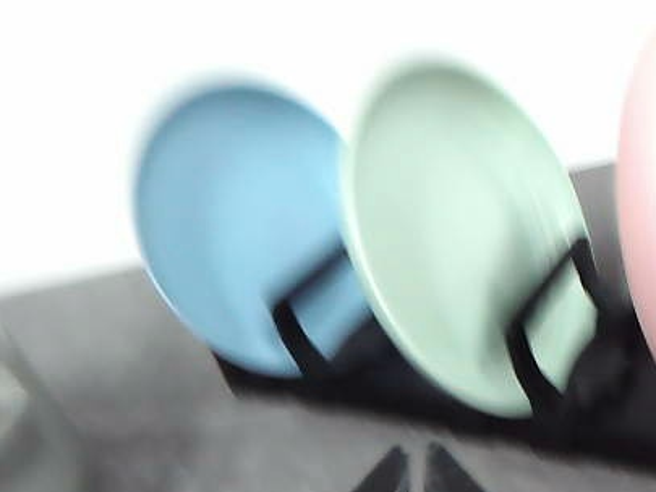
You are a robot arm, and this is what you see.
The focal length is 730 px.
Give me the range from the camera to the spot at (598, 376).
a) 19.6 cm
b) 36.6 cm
b) 36.6 cm

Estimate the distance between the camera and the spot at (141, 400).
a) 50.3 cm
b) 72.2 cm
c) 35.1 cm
a) 50.3 cm

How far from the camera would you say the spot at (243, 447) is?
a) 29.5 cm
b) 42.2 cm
b) 42.2 cm

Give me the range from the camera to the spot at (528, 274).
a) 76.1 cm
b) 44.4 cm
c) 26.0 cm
b) 44.4 cm

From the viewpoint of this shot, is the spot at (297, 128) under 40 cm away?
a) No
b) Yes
a) No

